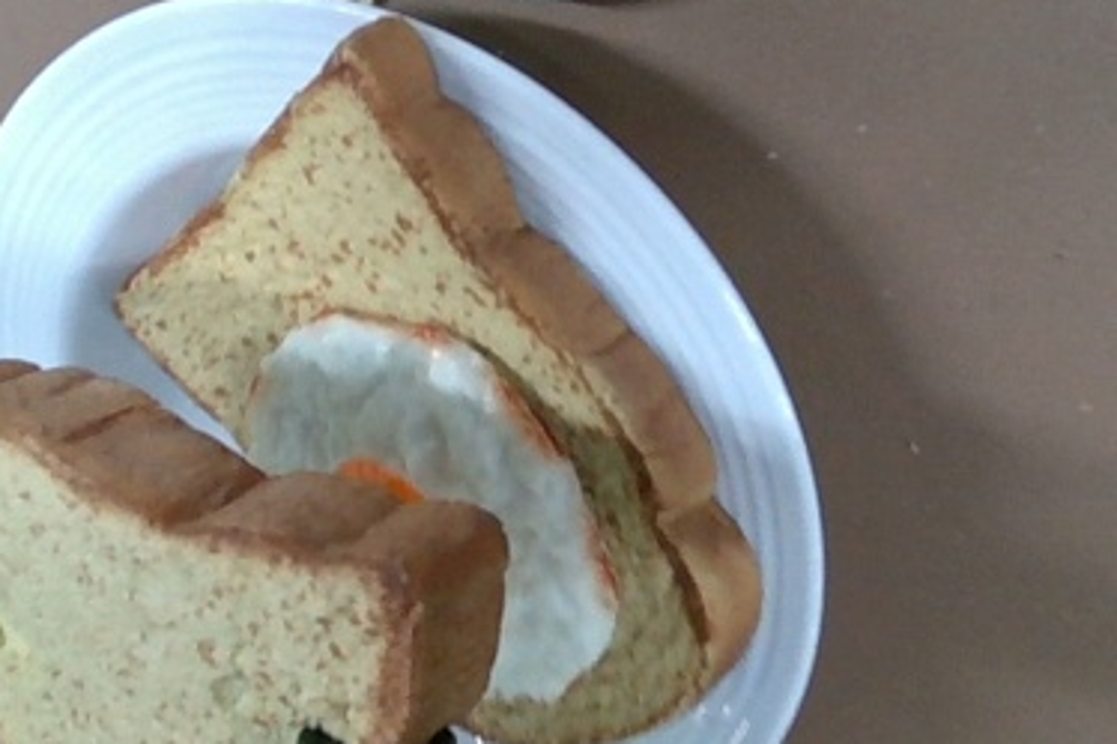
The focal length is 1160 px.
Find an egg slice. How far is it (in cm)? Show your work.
Pixel: (392, 404)
Endpoints: (292, 331), (607, 646)
Span in pixels = sqrt((607 - 292)**2 + (646 - 331)**2) = 445 px
True span ~ 8.6 cm
Depth = focal length * true span / span in pixels = 1160 * 8.6 / 445 = 22.4 cm
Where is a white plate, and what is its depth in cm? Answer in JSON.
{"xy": [132, 129], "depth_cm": 24.8}
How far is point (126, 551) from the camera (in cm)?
17.4
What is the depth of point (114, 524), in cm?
17.4
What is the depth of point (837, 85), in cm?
20.8
